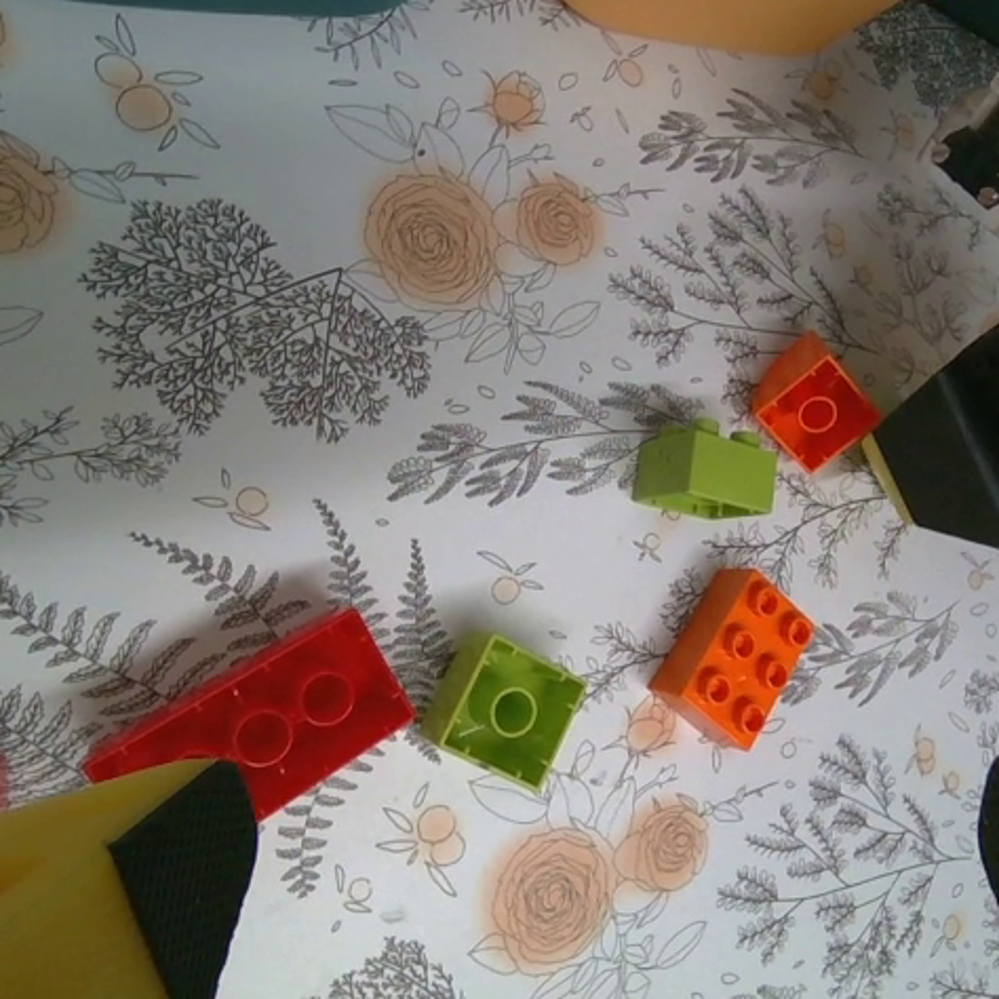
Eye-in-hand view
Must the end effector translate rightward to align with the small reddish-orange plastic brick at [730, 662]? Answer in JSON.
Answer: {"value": true}
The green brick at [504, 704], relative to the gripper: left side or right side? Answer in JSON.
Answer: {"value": "left"}
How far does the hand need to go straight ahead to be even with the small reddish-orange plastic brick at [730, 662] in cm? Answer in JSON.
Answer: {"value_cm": 13.5}
